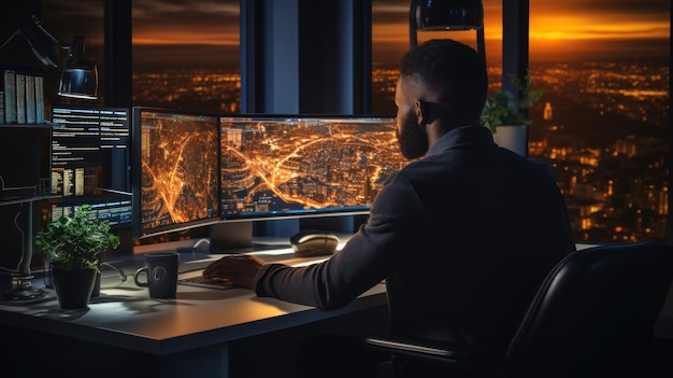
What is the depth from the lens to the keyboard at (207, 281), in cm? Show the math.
Edge pixels: (178, 281), (235, 286)
Physical span parallel to the image plane ≈ 16.4 cm
Span in pixels = √((235 − 178)² + (286 − 281)²) = 57 px
Focal length ≈ 850 px
Distance = focal length × physical span ÷ span in pixels = 850 × 16.4 ÷ 57 = 244.6 cm
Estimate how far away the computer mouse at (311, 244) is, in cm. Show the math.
Edge pixels: (291, 245), (339, 241)
Physical span parallel to the image plane ≈ 16.7 cm
Span in pixels = √((339 − 291)² + (245 − 241)²) = 48 px
Distance = focal length × physical span ÷ span in pixels = 850 × 16.7 ÷ 48 = 295.7 cm
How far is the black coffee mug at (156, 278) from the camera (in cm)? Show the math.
Edge pixels: (156, 252), (156, 299)
Physical span parallel to the image plane ≈ 12.2 cm
Span in pixels = 299 − 252 = 47 px
Distance = focal length × physical span ÷ span in pixels = 850 × 12.2 ÷ 47 = 220.6 cm
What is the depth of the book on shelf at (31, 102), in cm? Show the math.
Edge pixels: (30, 75), (31, 123)
Physical span parallel to the image plane ≈ 13.1 cm
Span in pixels = √((31 − 30)² + (123 − 75)²) = 48 px
Distance = focal length × physical span ÷ span in pixels = 850 × 13.1 ÷ 48 = 232.0 cm
